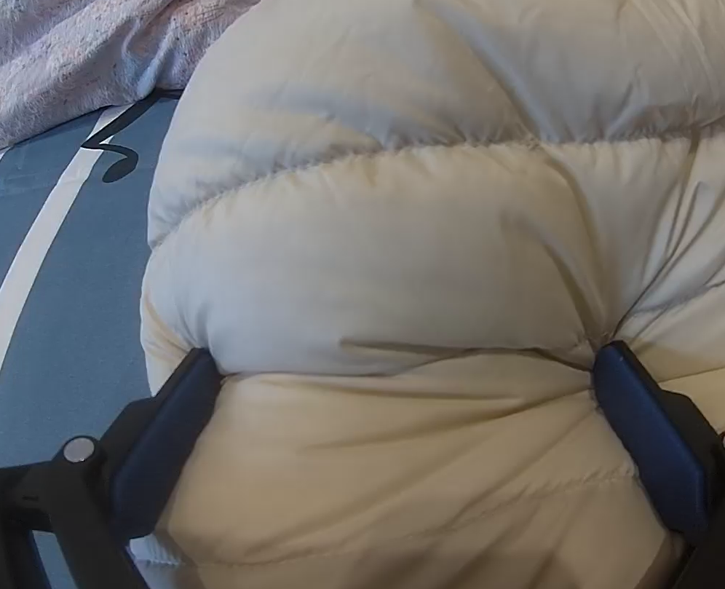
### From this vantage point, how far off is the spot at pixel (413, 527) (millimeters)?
About 74 mm from the camera.

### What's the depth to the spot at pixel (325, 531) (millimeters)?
Looks like 74 mm.

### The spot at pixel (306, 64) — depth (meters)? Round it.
Looks like 0.08 m.

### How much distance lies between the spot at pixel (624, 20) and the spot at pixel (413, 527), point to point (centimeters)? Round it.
About 11 cm apart.

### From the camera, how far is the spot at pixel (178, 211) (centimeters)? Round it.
It's 10 cm away.

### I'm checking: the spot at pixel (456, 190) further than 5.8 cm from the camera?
yes

